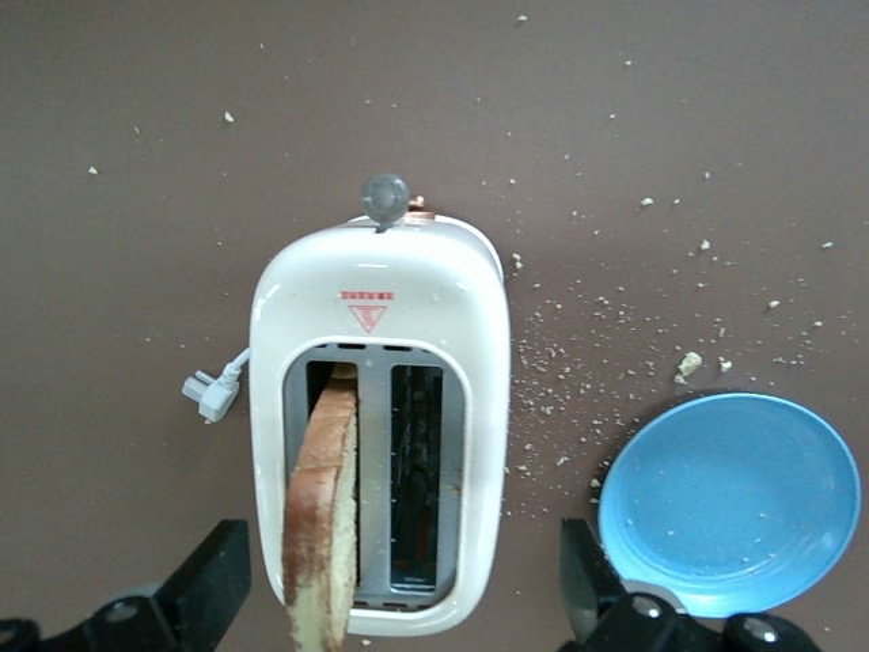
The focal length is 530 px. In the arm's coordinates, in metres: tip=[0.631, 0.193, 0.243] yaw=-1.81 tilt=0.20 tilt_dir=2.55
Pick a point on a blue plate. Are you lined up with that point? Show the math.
Blue plate: pixel (731, 496)
Going straight down, the gripper lands at: (431, 401)
Offset right in the picture ≈ 0.230 m
Offset up in the picture ≈ -0.145 m
Picture right, in the arm's axes = (cos(yaw), sin(yaw)) = (cos(-1.81), sin(-1.81)) = (-0.237, -0.972)
Picture up, in the arm's axes = (-sin(yaw), cos(yaw)) = (0.972, -0.237)
Move = offset right × picture right + offset up × picture up = 0.230 × (-0.237, -0.972) + (-0.145) × (0.972, -0.237) = (-0.195, -0.189) m
Goal = tip + move = (0.631, 0.193) + (-0.195, -0.189) = (0.436, 0.004) m
Distance to move = √((-0.195)² + (-0.189)²) = 0.272 m
Lined up (within 0.02 m)? 0.272 ≥ 0.02, so no
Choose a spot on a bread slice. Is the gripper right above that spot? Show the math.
Bread slice: pixel (321, 501)
Going straight down, the gripper lands at: (431, 401)
Offset right in the picture ≈ -0.038 m
Offset up in the picture ≈ -0.014 m
Picture right, in the arm's axes = (cos(yaw), sin(yaw)) = (cos(-1.81), sin(-1.81)) = (-0.237, -0.972)
Picture up, in the arm's axes = (-sin(yaw), cos(yaw)) = (0.972, -0.237)
Move = offset right × picture right + offset up × picture up = -0.038 × (-0.237, -0.972) + (-0.014) × (0.972, -0.237) = (-0.005, 0.040) m
Goal = tip + move = (0.631, 0.193) + (-0.005, 0.040) = (0.626, 0.233) m
Distance to move = √((-0.005)² + 0.040²) = 0.040 m
Lined up (within 0.02 m)? 0.040 ≥ 0.02, so no
